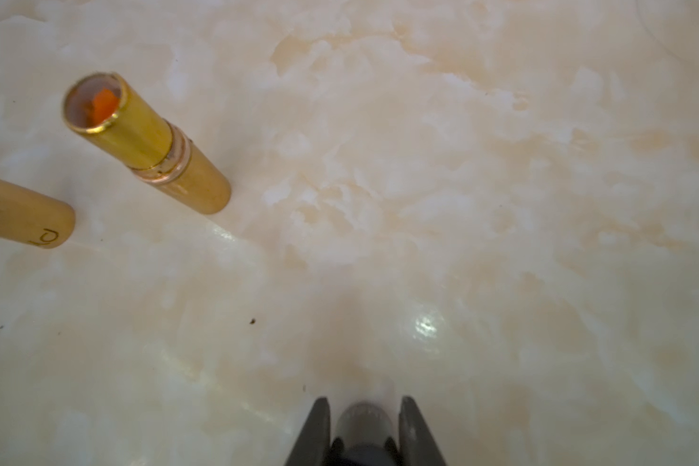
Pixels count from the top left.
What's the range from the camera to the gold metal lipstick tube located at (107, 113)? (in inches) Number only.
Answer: 3.1
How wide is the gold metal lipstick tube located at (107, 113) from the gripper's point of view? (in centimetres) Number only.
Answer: 1.7
